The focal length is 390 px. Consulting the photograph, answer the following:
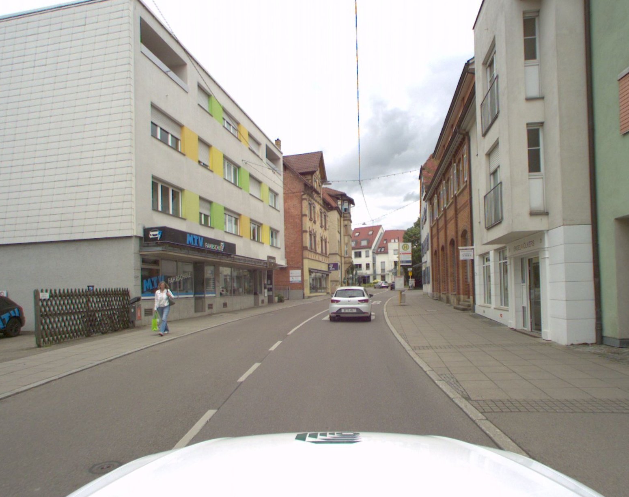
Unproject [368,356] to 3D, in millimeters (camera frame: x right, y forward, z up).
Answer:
(1163, 8353, -2321)

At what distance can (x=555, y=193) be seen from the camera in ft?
29.8

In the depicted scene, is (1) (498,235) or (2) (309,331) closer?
(1) (498,235)

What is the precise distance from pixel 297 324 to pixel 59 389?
9.40 metres

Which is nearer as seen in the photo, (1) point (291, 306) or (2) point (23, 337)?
(2) point (23, 337)

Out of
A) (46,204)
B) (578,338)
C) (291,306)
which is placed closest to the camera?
(578,338)

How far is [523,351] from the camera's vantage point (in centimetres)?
799

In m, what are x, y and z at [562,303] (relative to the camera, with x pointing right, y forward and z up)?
(5.58, 8.67, -1.22)

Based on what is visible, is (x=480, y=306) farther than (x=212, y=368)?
Yes

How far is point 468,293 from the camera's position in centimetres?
1965

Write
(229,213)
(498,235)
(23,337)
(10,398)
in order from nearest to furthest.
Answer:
(10,398) < (498,235) < (23,337) < (229,213)

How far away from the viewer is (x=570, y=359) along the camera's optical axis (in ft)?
22.9

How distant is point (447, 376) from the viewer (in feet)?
20.7

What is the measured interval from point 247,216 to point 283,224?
750cm

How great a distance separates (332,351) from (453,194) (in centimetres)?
1522

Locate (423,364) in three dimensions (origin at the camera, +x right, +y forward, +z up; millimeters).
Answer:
(2111, 7429, -2214)

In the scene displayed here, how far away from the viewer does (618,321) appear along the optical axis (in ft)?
25.6

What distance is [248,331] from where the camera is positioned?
1308cm

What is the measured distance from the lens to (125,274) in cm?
1518

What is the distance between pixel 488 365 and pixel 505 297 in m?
7.39

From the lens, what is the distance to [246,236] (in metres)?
25.5

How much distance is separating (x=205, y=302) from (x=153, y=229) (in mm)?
5797

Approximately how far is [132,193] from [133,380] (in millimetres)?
10249
